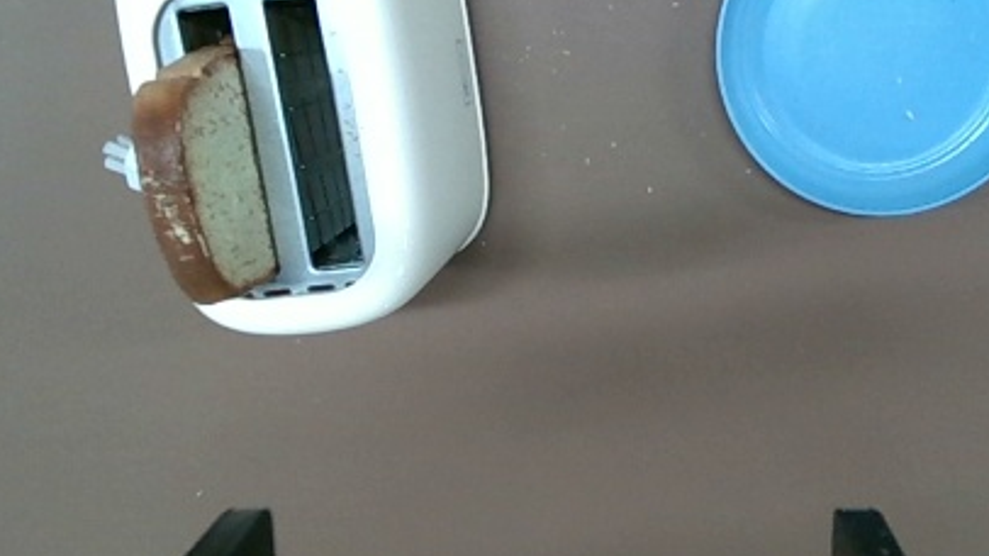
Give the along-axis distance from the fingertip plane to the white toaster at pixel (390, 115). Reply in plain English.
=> The axial distance from the jaws to the white toaster at pixel (390, 115) is 27.9 centimeters.
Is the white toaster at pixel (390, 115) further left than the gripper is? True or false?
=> True
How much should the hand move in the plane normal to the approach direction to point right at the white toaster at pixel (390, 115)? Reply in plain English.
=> Aligning the claw with the white toaster at pixel (390, 115) in the tool frame takes 9.5 centimeters to the left and 6.4 centimeters up.
